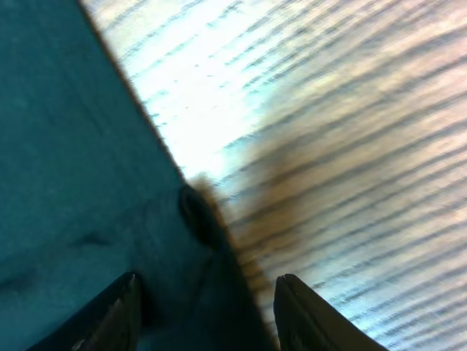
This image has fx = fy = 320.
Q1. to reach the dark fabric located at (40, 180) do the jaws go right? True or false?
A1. False.

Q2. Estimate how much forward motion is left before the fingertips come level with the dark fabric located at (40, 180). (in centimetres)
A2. 4.0 cm more.

